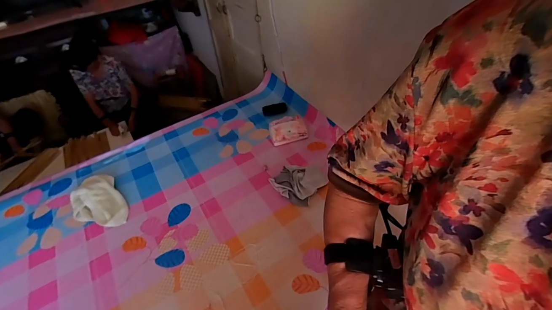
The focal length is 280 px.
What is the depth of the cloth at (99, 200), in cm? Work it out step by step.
Endpoints: (70, 201), (126, 201)
Actual size ≈ 19.9 cm
Size in the image = 126 − 70 = 56 px
Depth = focal length × actual size ÷ size in the image = 280 × 19.9 ÷ 56 = 99.5 cm
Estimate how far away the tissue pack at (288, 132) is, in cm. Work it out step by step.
Endpoints: (269, 134), (305, 124)
Actual size ≈ 15.4 cm
Size in the image = √((305 − 269)² + (134 − 124)²) = 37 px
Depth = focal length × actual size ÷ size in the image = 280 × 15.4 ÷ 37 = 116.5 cm
